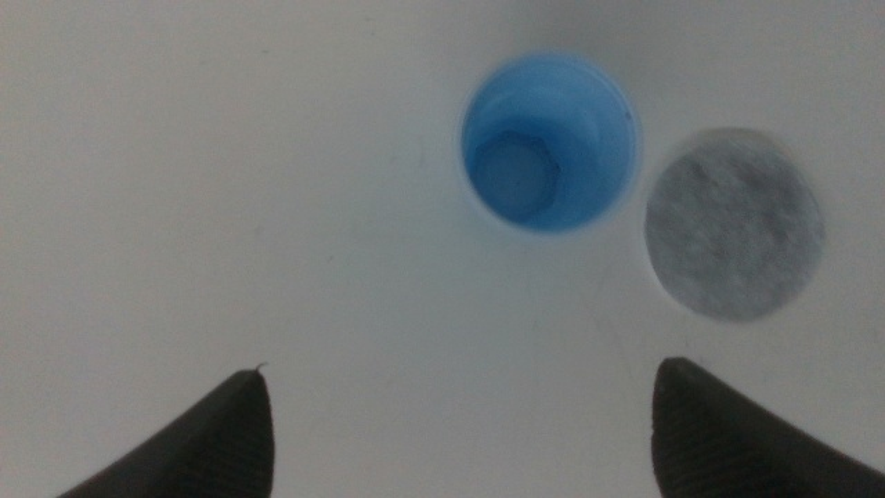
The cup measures 70 mm across.
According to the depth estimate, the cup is 302 mm from the camera.
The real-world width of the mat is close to 89 mm.
